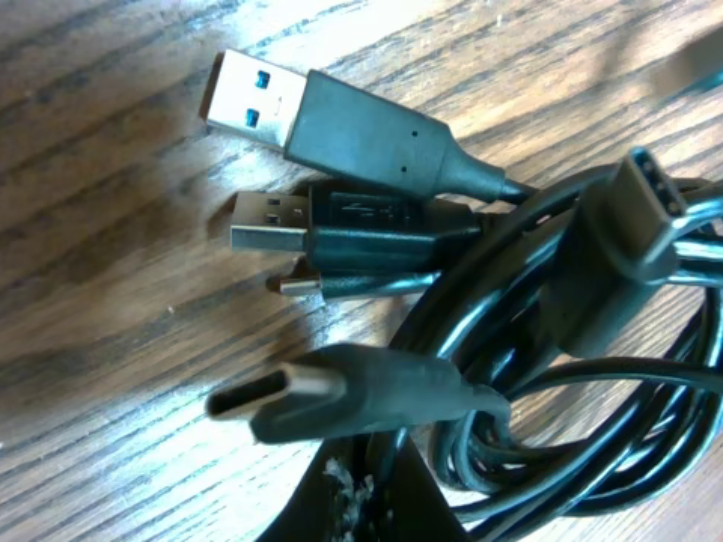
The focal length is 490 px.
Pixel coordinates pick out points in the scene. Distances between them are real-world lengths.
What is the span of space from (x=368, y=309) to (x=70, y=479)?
0.065 m

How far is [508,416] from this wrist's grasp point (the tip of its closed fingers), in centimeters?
3.6

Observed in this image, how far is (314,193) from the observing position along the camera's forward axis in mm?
85

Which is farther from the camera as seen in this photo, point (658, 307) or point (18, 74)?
point (658, 307)

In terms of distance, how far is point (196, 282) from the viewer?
0.088 m

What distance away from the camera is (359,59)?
0.087m

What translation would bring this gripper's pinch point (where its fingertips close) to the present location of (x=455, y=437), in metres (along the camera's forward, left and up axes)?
(0.006, -0.017, -0.001)

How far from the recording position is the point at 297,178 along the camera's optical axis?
0.090 metres

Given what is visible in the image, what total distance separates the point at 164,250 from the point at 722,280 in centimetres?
10.8

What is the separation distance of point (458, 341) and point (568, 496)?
6.9 centimetres

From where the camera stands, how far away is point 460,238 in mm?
91

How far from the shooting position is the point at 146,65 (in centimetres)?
7.3

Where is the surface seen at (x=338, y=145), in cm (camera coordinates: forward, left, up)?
(8.0, 0.4, 2.0)

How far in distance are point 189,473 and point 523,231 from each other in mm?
83

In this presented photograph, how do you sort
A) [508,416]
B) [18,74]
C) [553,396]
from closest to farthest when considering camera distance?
[18,74]
[508,416]
[553,396]

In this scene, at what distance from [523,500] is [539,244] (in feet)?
0.240

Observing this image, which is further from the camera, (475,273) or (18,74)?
(475,273)

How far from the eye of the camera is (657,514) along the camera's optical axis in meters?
0.234

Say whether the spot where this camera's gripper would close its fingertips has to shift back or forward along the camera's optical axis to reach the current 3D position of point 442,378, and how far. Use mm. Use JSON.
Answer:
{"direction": "back", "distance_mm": 17}

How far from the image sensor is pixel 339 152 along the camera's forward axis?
0.263ft

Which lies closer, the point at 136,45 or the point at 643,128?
the point at 136,45

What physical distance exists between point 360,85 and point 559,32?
4.9 cm

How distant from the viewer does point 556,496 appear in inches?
4.96

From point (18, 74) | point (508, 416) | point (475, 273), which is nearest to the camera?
point (18, 74)

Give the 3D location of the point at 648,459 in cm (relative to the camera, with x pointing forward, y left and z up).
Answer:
(12.9, -7.8, -5.1)

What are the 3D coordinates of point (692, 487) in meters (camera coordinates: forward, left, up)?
(0.243, -0.170, -0.111)

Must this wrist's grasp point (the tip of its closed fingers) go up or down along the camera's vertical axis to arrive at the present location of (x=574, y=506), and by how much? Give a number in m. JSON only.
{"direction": "down", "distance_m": 0.031}
